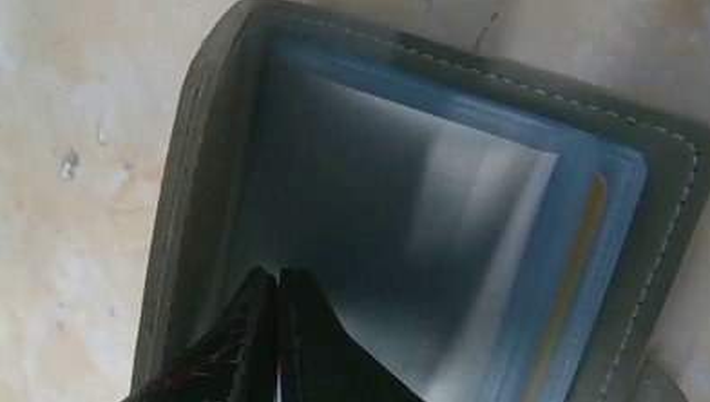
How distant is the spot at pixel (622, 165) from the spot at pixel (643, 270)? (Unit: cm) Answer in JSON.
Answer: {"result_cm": 1.8}
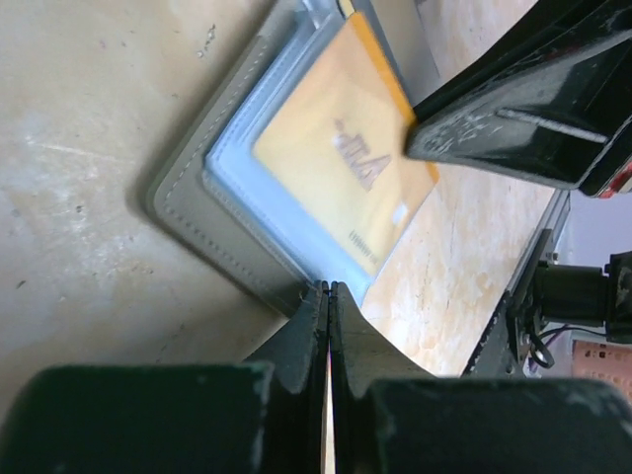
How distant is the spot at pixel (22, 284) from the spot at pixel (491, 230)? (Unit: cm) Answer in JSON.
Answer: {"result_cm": 32.6}
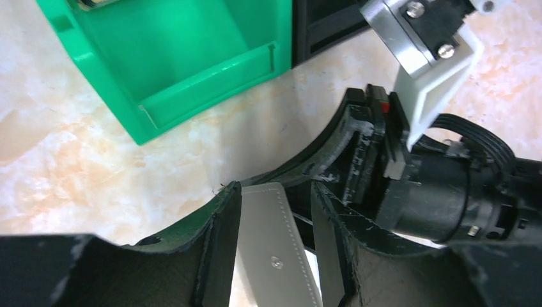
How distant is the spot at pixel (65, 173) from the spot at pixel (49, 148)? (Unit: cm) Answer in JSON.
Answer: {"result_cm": 1.9}
